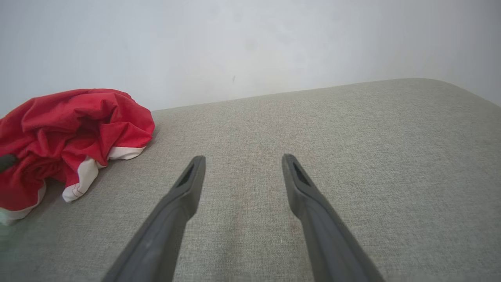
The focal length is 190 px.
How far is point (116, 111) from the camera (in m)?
0.242
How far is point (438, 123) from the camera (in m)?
0.233
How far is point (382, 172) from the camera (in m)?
0.183
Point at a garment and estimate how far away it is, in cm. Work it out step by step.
Position in the image: (71, 133)
Endpoints: (48, 95), (84, 193)
Apparent size = sqrt((84 - 48)^2 + (193 - 95)^2) = 104 px
Real size ≈ 11.8 cm
Distance = focal length * real size / apparent size = 190 * 11.8 / 104 = 21.6 cm
